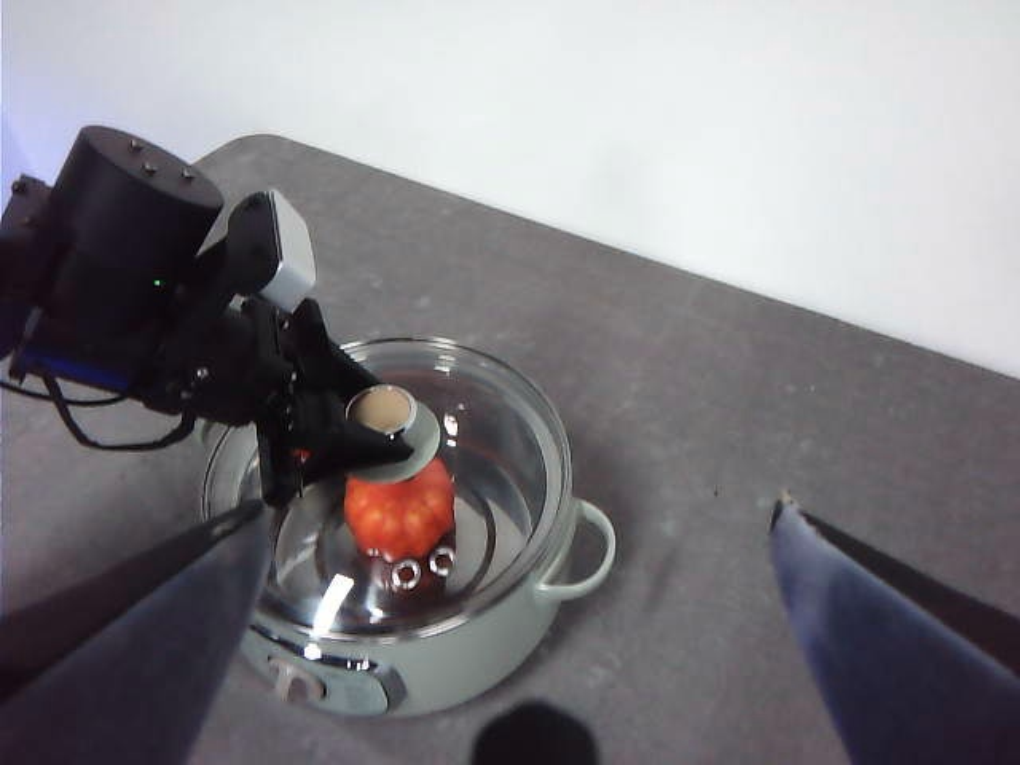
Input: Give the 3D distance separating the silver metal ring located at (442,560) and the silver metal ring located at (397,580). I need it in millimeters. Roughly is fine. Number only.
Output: 35
